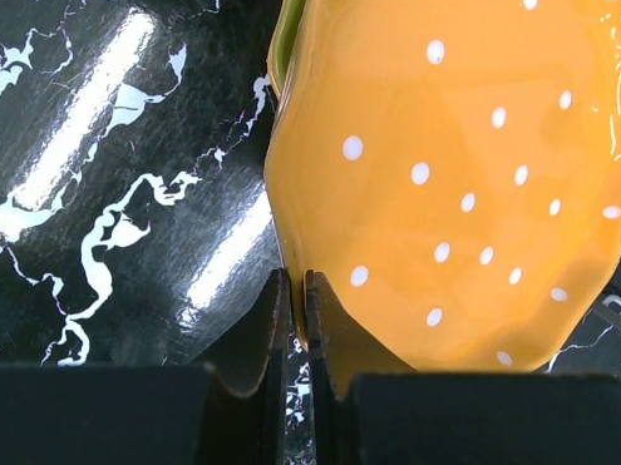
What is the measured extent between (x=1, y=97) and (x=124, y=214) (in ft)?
0.234

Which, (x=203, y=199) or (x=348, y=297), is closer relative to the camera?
(x=348, y=297)

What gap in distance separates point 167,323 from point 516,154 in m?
0.191

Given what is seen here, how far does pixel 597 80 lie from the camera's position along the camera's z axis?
212 mm

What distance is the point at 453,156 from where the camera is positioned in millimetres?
195

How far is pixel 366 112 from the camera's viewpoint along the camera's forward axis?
0.176 m

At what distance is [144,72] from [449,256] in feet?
0.504

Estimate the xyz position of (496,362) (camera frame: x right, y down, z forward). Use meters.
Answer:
(0.083, 0.059, 0.221)

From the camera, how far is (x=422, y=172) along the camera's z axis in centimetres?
19.1

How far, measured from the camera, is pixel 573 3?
19.7 cm

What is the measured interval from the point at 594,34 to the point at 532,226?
0.086 m

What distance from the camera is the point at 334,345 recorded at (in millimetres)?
87

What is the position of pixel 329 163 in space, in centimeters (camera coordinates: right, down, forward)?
(0.7, -2.5, 17.3)

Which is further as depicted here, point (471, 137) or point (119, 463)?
point (471, 137)

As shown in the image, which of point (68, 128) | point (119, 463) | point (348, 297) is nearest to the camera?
point (119, 463)

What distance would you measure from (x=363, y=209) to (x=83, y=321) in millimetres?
161

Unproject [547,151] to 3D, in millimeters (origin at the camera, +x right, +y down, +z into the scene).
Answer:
(104, -36, 213)

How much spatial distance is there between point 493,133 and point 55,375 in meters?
0.198

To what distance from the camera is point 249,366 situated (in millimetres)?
76

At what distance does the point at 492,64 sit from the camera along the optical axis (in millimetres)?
192

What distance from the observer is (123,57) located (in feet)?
0.679

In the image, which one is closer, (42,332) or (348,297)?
(348,297)

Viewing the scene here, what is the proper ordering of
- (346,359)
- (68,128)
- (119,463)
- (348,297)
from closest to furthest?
1. (119,463)
2. (346,359)
3. (348,297)
4. (68,128)
